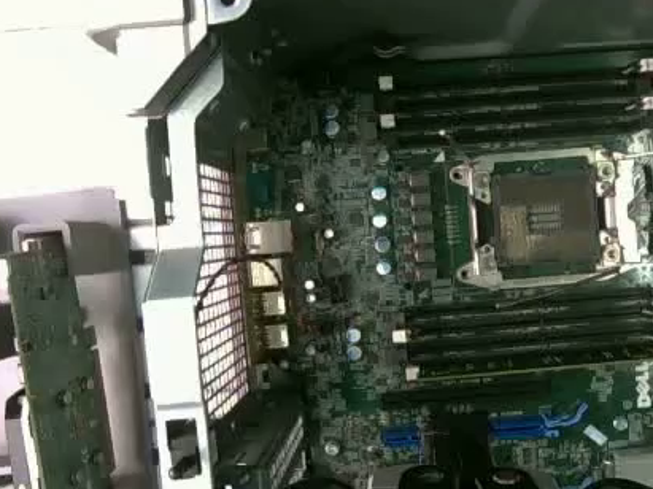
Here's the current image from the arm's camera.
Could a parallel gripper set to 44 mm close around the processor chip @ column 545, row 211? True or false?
false
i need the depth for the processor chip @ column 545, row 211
about 35.3 cm
